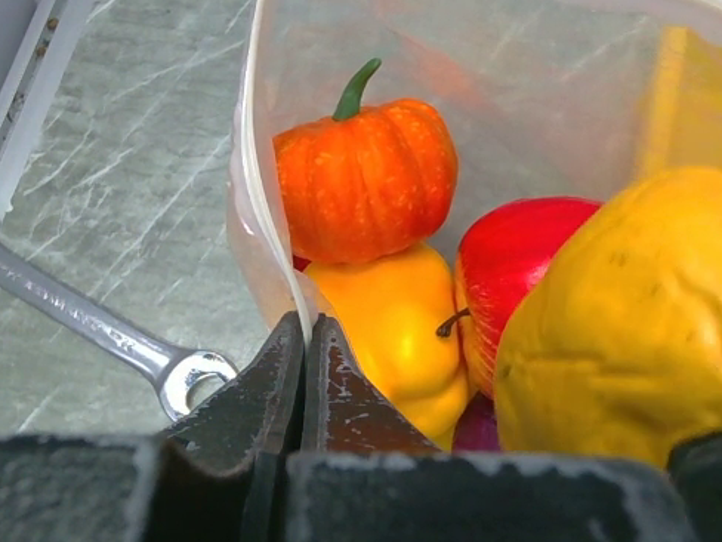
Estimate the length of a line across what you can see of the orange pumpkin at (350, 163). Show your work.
Real size ≈ 5.9 cm
Endpoints: (315, 120), (414, 243)
Size in pixels = sqrt((414 - 315)^2 + (243 - 120)^2) = 158 px
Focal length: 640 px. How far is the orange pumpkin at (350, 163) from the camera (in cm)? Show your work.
Distance = focal length * real size / size in pixels = 640 * 5.9 / 158 = 23.9 cm
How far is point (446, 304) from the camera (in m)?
0.239
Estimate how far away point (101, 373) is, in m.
0.350
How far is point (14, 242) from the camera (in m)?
0.373
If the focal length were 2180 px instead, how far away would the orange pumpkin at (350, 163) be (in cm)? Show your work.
Distance = focal length * real size / size in pixels = 2180 * 5.9 / 158 = 81.4 cm
